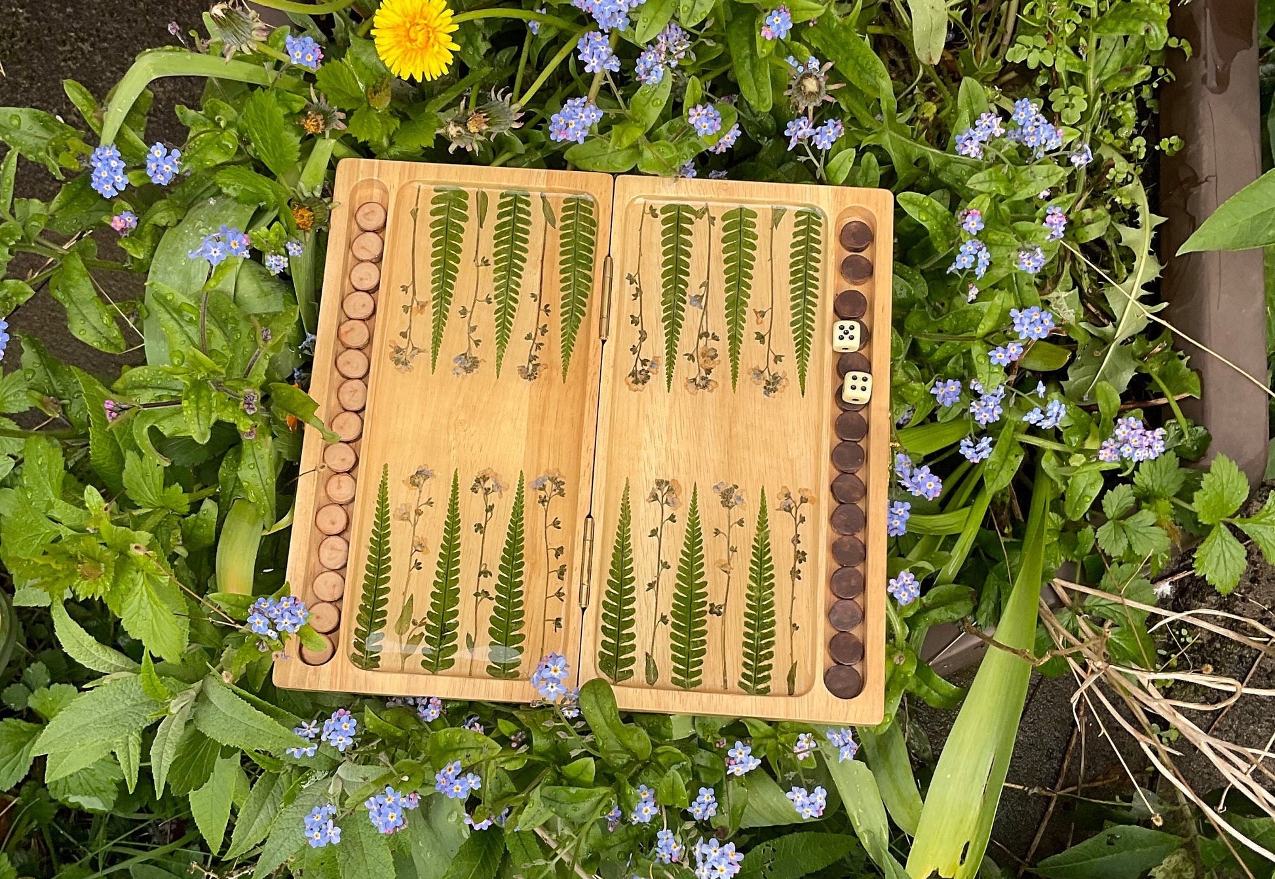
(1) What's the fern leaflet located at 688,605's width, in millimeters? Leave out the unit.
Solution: 15
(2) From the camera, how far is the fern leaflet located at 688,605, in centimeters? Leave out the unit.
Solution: 52
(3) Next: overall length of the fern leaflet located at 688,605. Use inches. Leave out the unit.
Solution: 4
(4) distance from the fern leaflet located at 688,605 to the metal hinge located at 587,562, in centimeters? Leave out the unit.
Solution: 5
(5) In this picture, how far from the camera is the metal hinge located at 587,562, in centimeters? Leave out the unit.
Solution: 52
